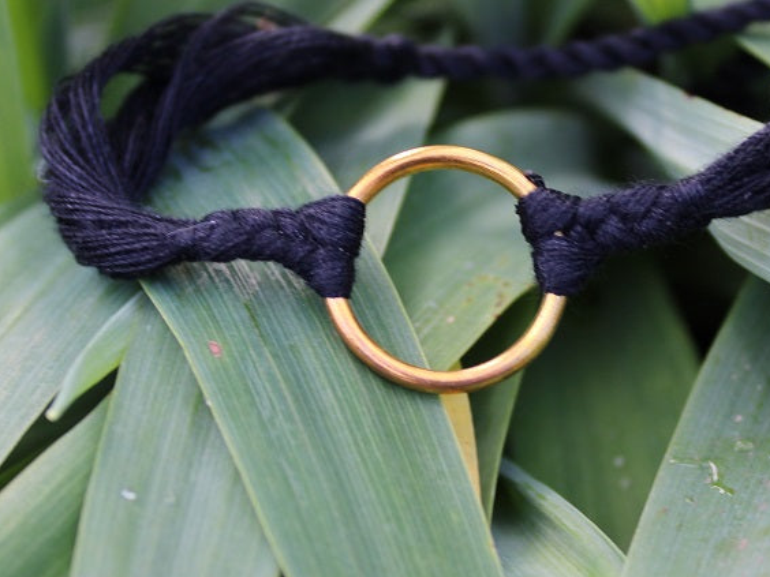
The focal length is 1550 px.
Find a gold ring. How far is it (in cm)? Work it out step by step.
Pixel: (430, 374)
Opposite edges: (436, 145), (449, 390)
Span in pixels = sqrt((449 - 436)^2 + (390 - 145)^2) = 245 px
Actual span: about 2.4 cm
Depth = focal length * actual span / span in pixels = 1550 * 2.4 / 245 = 15.2 cm
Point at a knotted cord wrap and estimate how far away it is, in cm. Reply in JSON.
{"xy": [621, 221], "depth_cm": 15.2}
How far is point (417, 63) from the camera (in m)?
0.177
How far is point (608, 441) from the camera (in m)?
0.165
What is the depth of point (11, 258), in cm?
15.9
